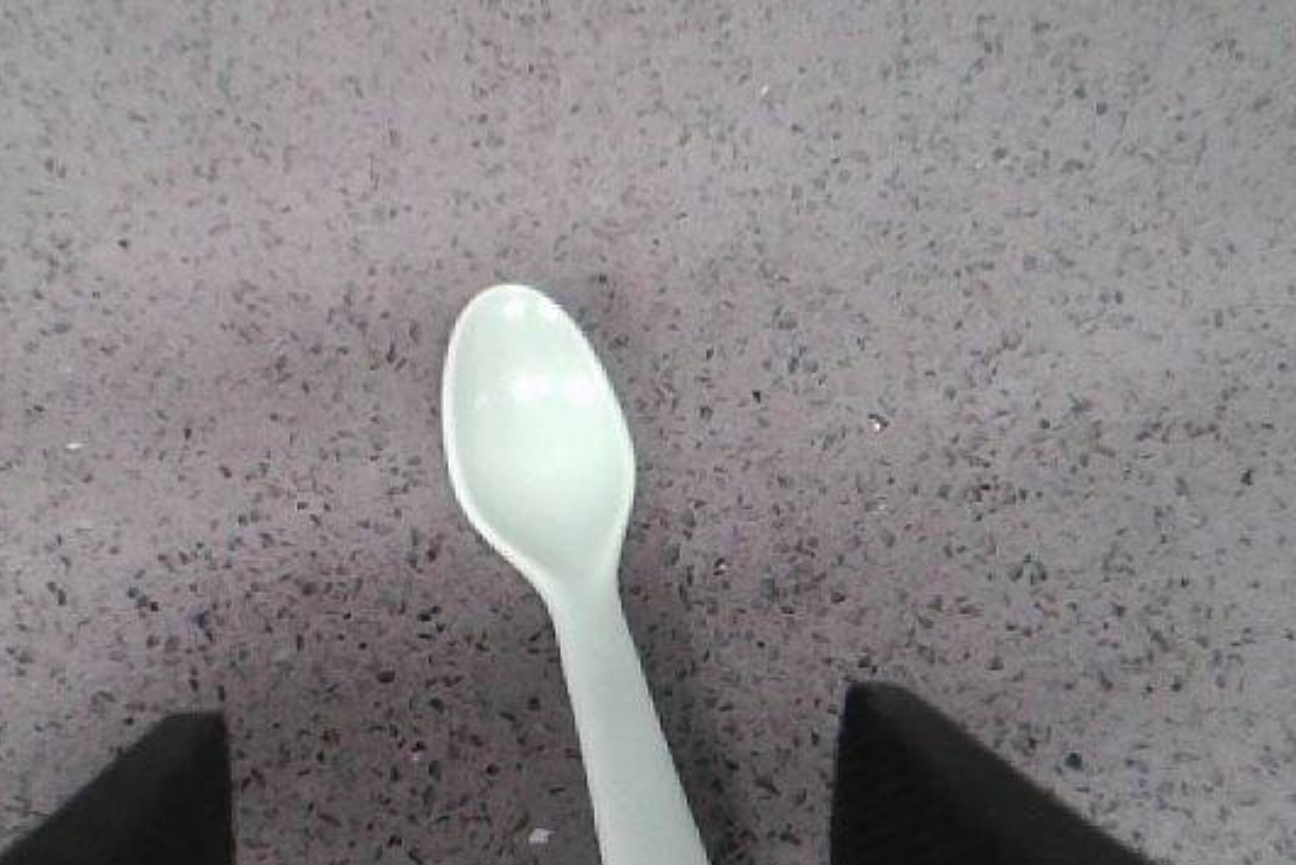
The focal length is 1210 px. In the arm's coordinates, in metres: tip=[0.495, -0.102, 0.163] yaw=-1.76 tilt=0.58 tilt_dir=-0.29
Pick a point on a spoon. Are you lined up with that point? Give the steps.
Spoon: at (593, 673)
Going straight down, the gripper lands at: (474, 753)
Offset right in the image ~ 0.021 m
Offset up in the image ~ 0.015 m
Image right, in the arm's axes = (cos(yaw), sin(yaw)) = (cos(-1.76), sin(-1.76)) = (-0.188, -0.982)
Image up, in the arm's axes = (-sin(yaw), cos(yaw)) = (0.982, -0.188)
Move = offset right * image right + offset up * image up = 0.021 * (-0.188, -0.982) + 0.015 * (0.982, -0.188) = (0.011, -0.023) m
New position = tip + move = (0.495, -0.102) + (0.011, -0.023) = (0.506, -0.125) m
Distance to move = sqrt(0.011**2 + (-0.023)**2) = 0.025 m
Lined up (within 0.02 m)? 0.025 >= 0.02, so no
